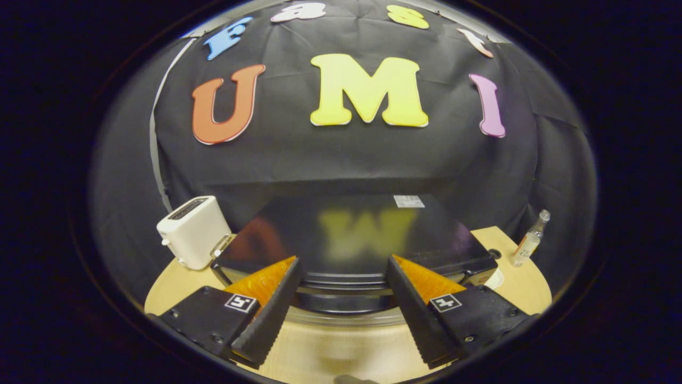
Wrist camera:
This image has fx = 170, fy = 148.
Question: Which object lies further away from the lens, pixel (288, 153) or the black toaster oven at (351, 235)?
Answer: pixel (288, 153)

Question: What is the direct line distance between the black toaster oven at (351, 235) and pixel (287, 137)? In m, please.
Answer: 0.377

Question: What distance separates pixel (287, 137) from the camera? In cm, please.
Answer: 43.8

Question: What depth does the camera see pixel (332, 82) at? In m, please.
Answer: 0.397

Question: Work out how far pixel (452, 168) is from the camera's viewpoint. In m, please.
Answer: 0.475

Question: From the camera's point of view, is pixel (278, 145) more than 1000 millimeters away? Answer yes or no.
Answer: no

